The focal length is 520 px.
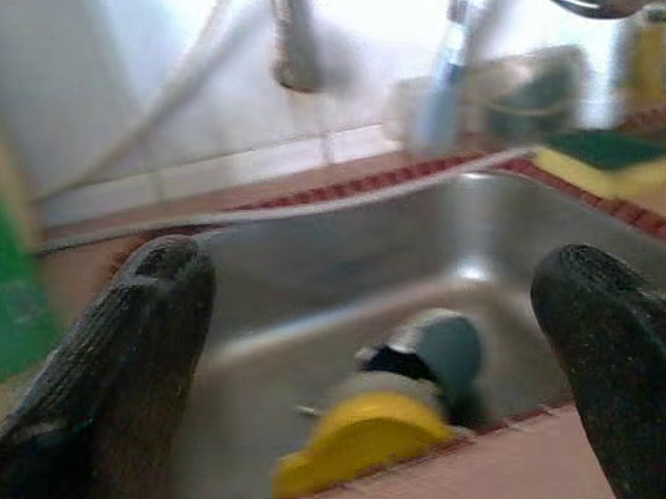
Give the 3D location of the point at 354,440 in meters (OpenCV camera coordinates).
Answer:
(0.013, 0.115, 0.318)

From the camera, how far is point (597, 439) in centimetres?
8.3

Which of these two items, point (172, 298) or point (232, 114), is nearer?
point (172, 298)

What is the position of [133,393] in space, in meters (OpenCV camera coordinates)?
(-0.026, 0.019, 0.069)

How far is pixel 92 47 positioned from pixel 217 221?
196 millimetres

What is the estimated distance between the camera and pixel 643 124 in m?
0.58

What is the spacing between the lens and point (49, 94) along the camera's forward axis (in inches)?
18.69

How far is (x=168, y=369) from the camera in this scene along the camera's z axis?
80 millimetres

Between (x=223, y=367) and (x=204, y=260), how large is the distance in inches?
17.28

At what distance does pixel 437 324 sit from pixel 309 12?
32.8cm

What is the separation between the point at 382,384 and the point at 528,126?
294 mm

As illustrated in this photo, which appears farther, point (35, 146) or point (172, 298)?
point (35, 146)

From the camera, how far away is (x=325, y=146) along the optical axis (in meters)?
0.57

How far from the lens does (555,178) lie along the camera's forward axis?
1.514 ft

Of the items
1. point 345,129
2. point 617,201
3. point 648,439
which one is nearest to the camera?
point 648,439

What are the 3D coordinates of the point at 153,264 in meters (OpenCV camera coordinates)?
(-0.030, 0.002, 0.086)

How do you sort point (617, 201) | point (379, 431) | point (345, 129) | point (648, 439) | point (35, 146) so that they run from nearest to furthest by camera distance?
point (648, 439) → point (379, 431) → point (617, 201) → point (35, 146) → point (345, 129)

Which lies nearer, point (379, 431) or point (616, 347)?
point (616, 347)

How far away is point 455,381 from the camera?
0.40 m

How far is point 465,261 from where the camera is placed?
22.25 inches

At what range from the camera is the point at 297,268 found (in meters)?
0.53

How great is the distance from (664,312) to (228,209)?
46.0 centimetres

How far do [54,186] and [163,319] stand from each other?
50.0 cm
